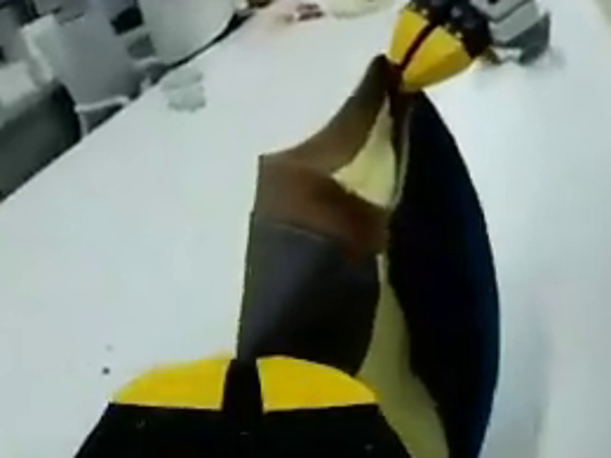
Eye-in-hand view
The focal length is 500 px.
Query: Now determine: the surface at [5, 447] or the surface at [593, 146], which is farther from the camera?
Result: surface at [593, 146]
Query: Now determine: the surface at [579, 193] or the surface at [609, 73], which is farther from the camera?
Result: surface at [609, 73]
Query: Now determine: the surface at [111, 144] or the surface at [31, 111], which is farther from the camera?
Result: surface at [31, 111]
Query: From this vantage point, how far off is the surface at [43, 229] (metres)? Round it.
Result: 0.79
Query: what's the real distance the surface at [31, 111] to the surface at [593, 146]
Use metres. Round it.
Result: 2.82
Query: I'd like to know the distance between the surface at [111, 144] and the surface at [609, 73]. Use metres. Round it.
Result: 1.02
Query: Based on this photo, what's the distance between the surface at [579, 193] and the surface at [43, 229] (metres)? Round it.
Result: 0.83
